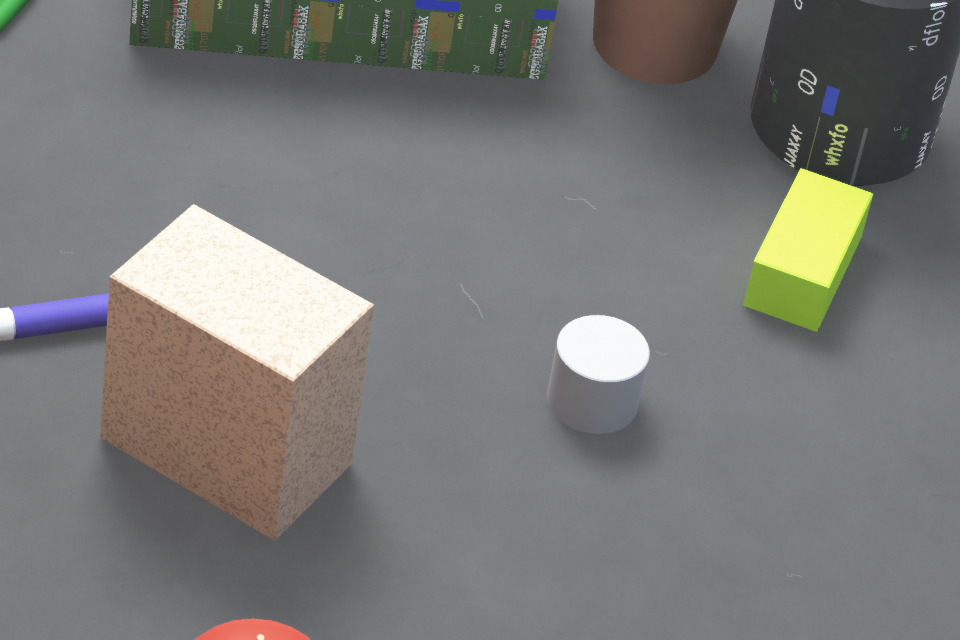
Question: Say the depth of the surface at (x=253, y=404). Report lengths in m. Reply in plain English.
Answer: Roughly 1.20 meters.

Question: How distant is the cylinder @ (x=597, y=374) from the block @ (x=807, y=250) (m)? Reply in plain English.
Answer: That's roughly 0.12 meters.

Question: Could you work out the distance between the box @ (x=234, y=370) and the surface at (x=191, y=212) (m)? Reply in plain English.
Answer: approx 0.07 meters

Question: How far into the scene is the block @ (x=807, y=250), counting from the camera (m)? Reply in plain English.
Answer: It's 1.35 meters away.

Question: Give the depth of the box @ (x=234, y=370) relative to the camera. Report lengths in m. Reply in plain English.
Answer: Around 1.19 meters.

